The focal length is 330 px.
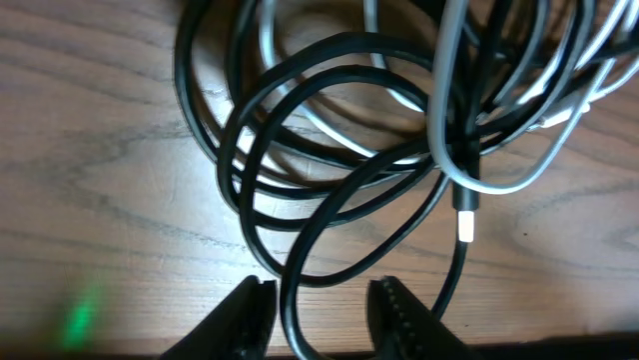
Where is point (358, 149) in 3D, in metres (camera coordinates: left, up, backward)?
(-0.014, 0.012, -0.125)

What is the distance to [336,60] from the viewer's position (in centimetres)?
10.2

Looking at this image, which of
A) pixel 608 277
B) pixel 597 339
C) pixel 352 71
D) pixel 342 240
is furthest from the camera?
pixel 597 339

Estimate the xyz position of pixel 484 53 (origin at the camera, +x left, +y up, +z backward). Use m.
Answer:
(-0.049, 0.038, -0.096)

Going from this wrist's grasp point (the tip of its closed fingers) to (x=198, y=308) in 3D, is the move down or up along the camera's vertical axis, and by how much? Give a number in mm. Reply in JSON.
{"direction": "down", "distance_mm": 41}

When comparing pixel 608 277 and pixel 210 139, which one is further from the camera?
pixel 608 277

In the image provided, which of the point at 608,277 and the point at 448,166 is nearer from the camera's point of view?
the point at 448,166

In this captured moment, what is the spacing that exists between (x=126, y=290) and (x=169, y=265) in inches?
1.23

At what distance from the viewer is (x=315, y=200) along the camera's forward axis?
0.144 metres

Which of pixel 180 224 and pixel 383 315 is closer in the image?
pixel 383 315

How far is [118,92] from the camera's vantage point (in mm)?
100

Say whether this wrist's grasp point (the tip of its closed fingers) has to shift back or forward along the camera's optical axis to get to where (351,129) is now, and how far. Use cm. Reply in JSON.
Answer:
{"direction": "forward", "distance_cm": 2.8}

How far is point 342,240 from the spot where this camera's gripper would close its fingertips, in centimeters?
7.2

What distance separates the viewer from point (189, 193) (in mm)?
131

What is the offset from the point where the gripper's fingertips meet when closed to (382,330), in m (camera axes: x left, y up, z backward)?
(-0.013, 0.004, 0.031)

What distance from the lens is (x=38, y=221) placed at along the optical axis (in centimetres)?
12.8

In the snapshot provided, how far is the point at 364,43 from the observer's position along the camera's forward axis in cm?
8.0

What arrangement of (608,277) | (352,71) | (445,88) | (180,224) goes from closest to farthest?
(445,88) → (352,71) → (180,224) → (608,277)

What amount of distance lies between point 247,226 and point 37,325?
166 mm

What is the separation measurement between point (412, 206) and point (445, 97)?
3.98 inches

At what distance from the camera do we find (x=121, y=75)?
0.319 feet

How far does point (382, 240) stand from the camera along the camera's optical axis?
0.563 feet

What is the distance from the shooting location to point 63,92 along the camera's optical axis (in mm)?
98

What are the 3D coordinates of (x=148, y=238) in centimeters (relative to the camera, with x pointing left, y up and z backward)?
(7.8, -2.6, -14.4)

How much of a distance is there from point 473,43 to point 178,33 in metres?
0.088

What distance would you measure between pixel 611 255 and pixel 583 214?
0.238ft
